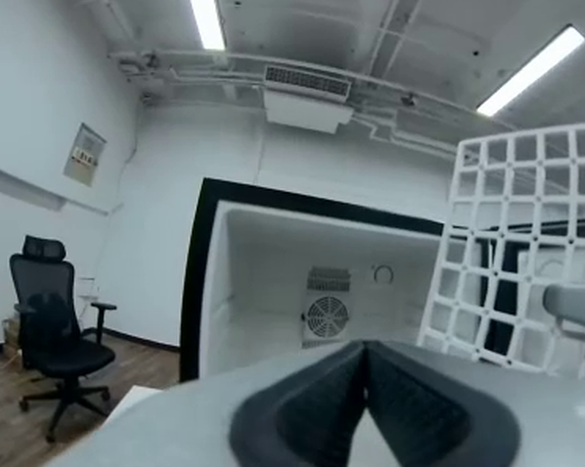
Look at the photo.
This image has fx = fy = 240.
Distance from the spot at pixel x=235, y=164 to the spot at pixel x=387, y=76?
A: 2.17 meters
B: 0.70 meters
C: 1.23 meters
A
the depth at the spot at pixel x=349, y=255?
A: 1.06 meters
B: 5.09 meters
C: 0.48 meters
D: 2.32 meters
C
Verify: the spot at pixel x=415, y=25 has smaller depth from the camera than the spot at pixel x=387, y=76.
A: No
B: Yes
B
need distance the spot at pixel x=393, y=76 to the spot at pixel x=511, y=109
A: 3.23 meters
B: 1.82 meters
C: 1.03 meters
B
Relative to the camera, is the spot at pixel x=393, y=76 nearer than the spot at pixel x=478, y=375?
A: Yes
B: No
B
What's the distance to the spot at pixel x=511, y=109 from the camera position?
A: 1.03 meters
B: 9.34 meters
C: 2.15 meters
D: 4.48 meters
C
